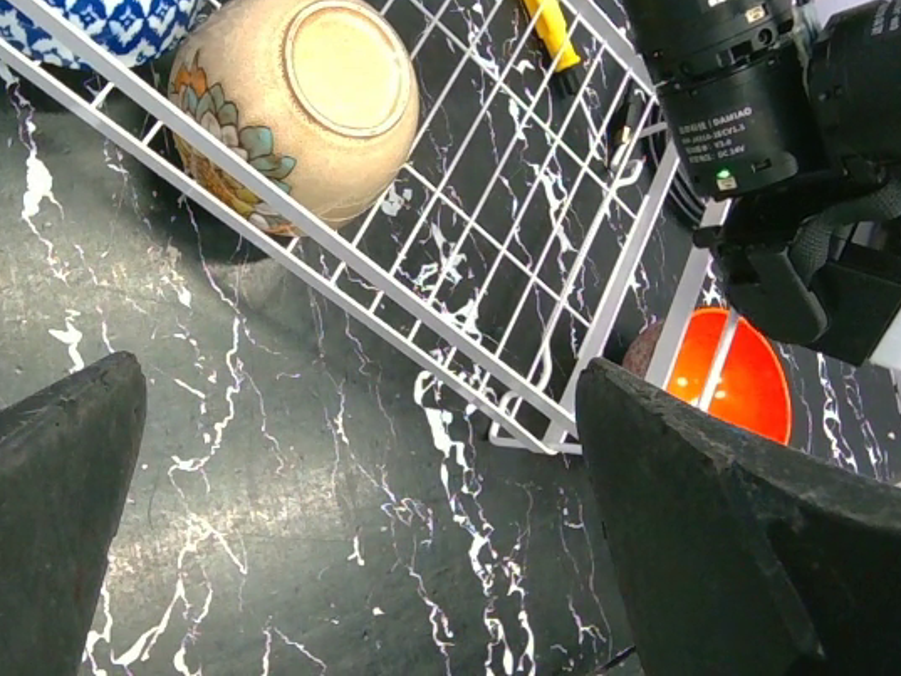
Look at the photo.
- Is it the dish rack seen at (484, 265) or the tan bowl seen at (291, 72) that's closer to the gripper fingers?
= tan bowl
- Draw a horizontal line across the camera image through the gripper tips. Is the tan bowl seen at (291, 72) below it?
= no
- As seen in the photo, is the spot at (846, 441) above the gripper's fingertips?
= no
